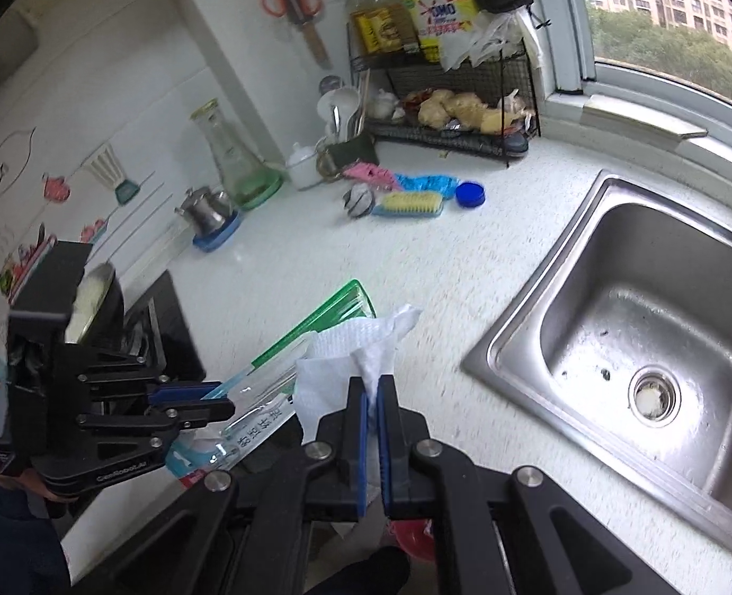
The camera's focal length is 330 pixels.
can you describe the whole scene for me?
it's a kitchen with a speckled white countertop, a stainless steel sink on the right and part of a stove on the left. at the back there's a wire rack with food and packages, plus a glass bottle, a brush and some utensils, and a window looks out on trees and buildings. in front, one black gripper holds something white and thin while another is at a plastic package with green on it.

Determine whether the stove @ (166, 322) is located at a distance greater than 27 cm from the camera.
yes

Compare the spot at (360, 90) with the spot at (498, 319): which one is closer to the camera?
spot at (498, 319)

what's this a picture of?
a kitchen counter next to a metal sink, with black gripper jaws holding a white tissue or cloth over a plastic package.

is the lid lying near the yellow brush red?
no, it's blue.

